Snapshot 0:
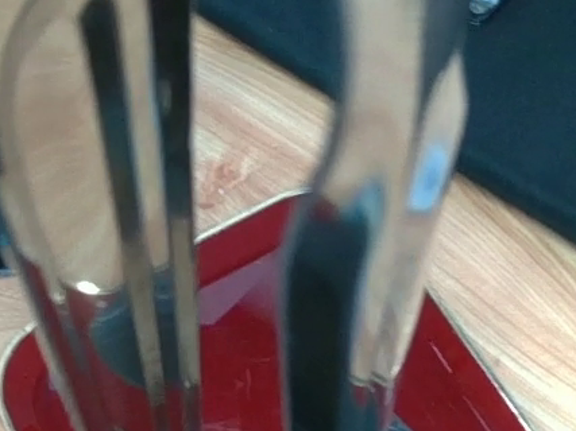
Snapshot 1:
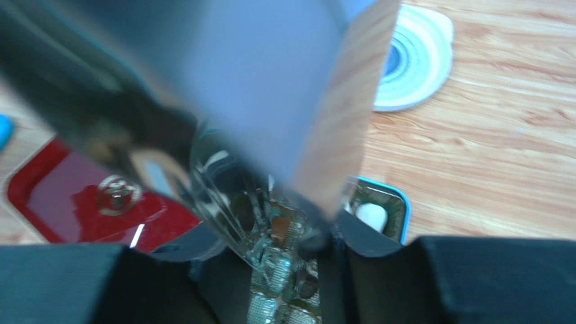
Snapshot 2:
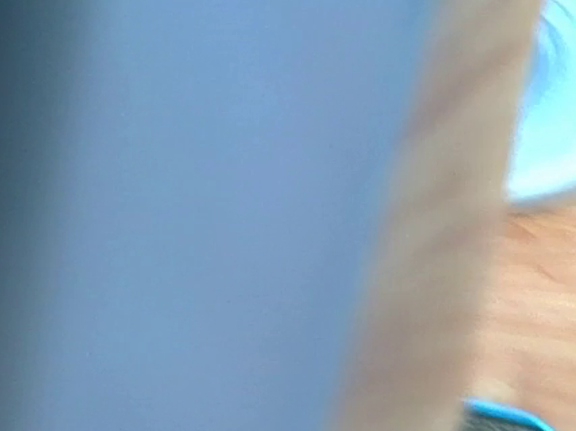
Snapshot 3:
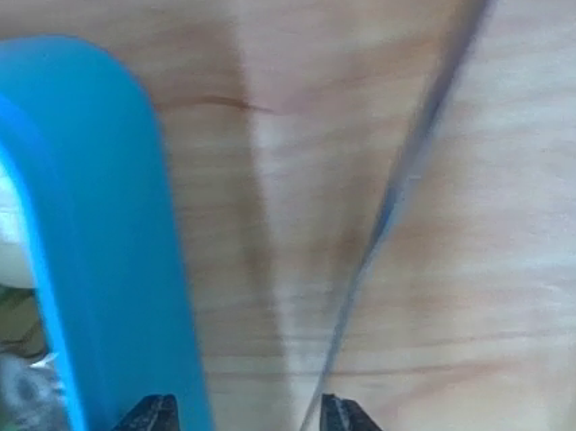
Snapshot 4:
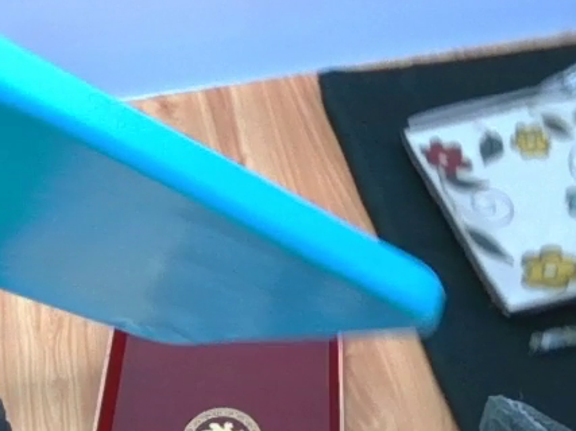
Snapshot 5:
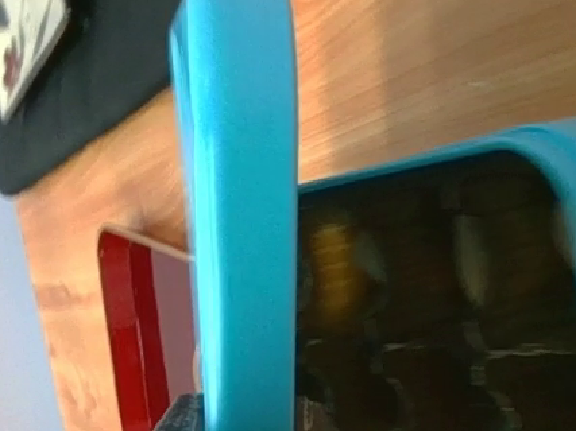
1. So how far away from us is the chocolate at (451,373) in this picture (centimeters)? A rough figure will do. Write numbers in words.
twenty-four centimetres
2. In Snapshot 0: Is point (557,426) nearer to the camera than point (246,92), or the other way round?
point (557,426)
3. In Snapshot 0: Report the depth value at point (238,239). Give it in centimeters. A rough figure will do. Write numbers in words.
thirty-eight centimetres
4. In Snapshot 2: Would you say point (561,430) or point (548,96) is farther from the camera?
point (548,96)
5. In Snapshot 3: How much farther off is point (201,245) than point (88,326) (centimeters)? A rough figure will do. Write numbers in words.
six centimetres
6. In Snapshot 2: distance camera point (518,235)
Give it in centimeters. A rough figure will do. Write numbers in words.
forty-three centimetres
